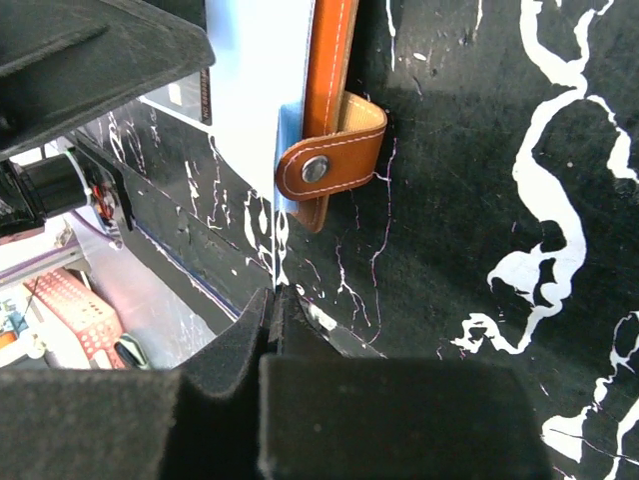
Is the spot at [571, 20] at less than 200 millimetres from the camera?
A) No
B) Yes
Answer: B) Yes
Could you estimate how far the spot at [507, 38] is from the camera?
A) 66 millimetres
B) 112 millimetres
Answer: B) 112 millimetres
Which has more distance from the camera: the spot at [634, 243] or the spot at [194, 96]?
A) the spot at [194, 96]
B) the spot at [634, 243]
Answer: A) the spot at [194, 96]
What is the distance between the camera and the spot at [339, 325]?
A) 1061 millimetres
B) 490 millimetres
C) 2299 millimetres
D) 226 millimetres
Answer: D) 226 millimetres
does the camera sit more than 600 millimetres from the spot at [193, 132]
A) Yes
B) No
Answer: B) No
